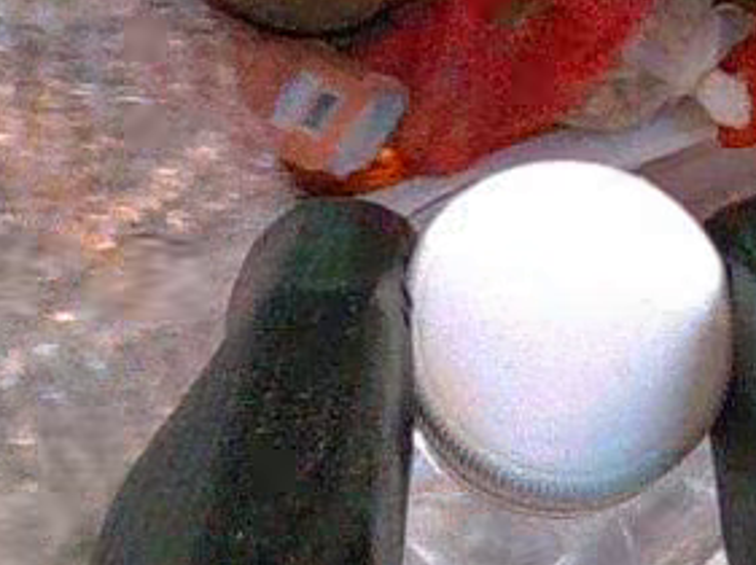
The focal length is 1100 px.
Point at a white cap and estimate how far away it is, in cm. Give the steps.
Pixel: (566, 329)
Edges: (565, 159), (579, 509)
Span in pixels = sqrt((579 - 565)**2 + (509 - 159)**2) = 350 px
True span ~ 2.9 cm
Distance from the camera = focal length * true span / span in pixels = 1100 * 2.9 / 350 = 9.1 cm
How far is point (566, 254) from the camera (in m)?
0.09
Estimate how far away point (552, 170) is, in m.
0.10
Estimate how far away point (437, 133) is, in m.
0.51
